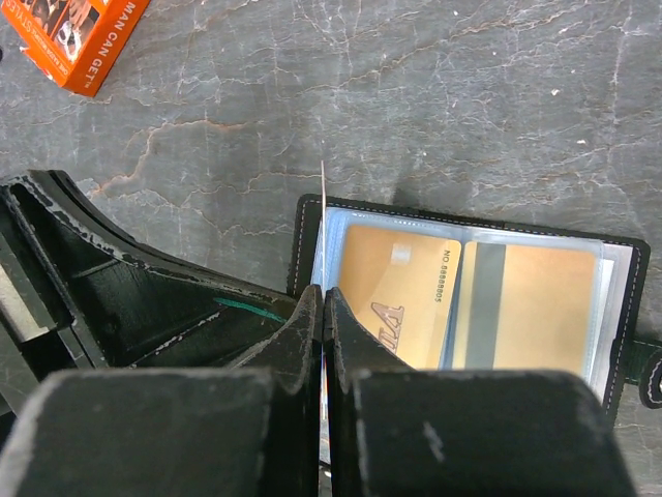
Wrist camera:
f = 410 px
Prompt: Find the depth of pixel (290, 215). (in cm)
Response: 24.0

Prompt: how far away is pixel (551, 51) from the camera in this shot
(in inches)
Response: 7.3

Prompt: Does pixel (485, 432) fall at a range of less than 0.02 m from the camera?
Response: no

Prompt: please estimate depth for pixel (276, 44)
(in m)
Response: 0.241

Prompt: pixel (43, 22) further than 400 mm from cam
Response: no

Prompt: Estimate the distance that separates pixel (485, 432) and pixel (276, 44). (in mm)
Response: 255

